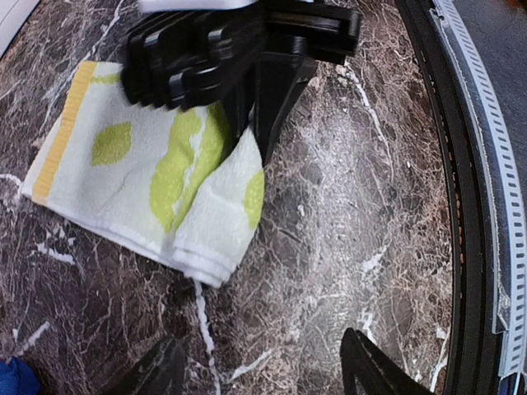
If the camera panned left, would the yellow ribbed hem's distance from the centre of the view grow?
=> no
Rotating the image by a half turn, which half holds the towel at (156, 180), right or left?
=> right
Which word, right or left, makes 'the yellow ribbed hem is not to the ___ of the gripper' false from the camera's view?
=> left
